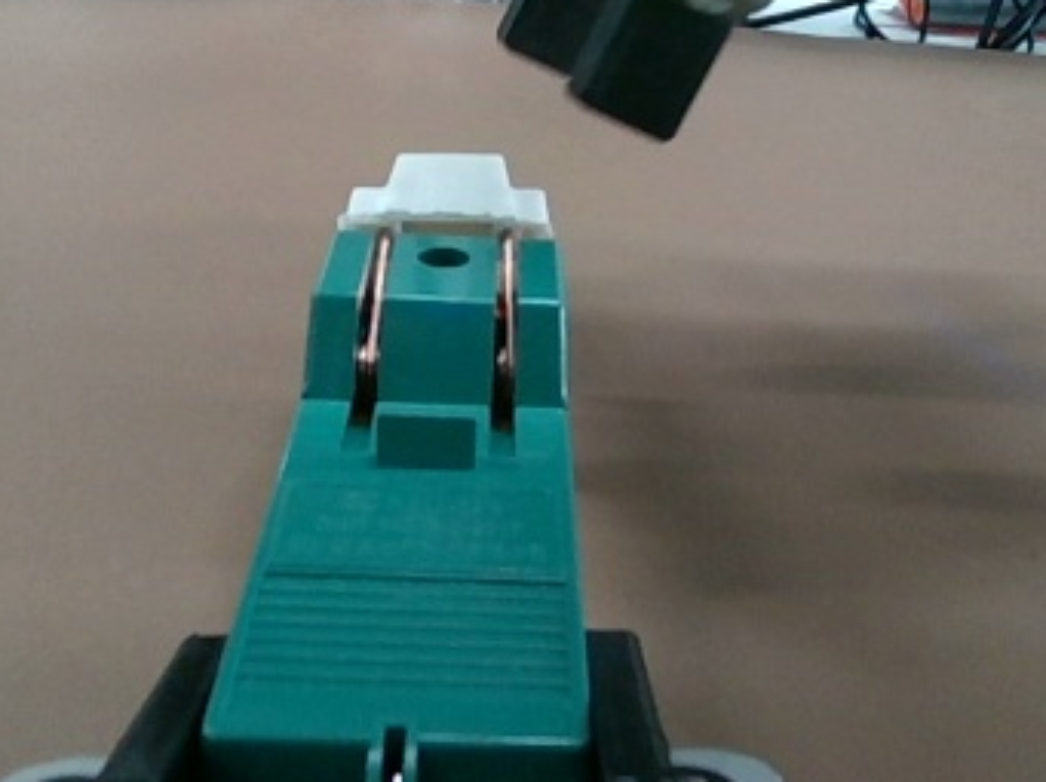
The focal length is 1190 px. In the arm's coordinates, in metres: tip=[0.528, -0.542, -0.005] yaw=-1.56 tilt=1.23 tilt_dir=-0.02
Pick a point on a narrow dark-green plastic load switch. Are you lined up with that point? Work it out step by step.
Narrow dark-green plastic load switch: pixel (415, 559)
Going straight down, the gripper lands at: (410, 699)
Gap right in the picture ≈ 0.000 m
Gap up in the picture ≈ -0.004 m
Picture right, in the arm's axes = (cos(yaw), sin(yaw)) = (cos(-1.56), sin(-1.56)) = (0.011, -1.000)
Picture up, in the arm's axes = (-sin(yaw), cos(yaw)) = (1.000, 0.011)
Move = gap right * picture right + gap up * picture up = 0.000 * (0.011, -1.000) + (-0.004) * (1.000, 0.011) = (-0.004, 0.000) m
New position = tip + move = (0.528, -0.542) + (-0.004, 0.000) = (0.524, -0.542) m
Distance to move = sqrt((-0.004)^2 + 0.000^2) = 0.004 m
Lined up (within 0.02 m)? 0.004 < 0.02, so yes
